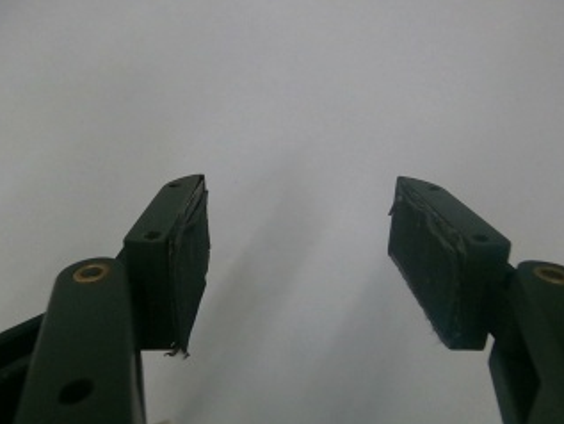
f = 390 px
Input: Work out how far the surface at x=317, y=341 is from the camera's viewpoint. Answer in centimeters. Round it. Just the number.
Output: 15
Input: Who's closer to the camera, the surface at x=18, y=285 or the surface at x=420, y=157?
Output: surface at x=18, y=285
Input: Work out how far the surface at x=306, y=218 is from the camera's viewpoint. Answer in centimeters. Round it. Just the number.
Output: 16
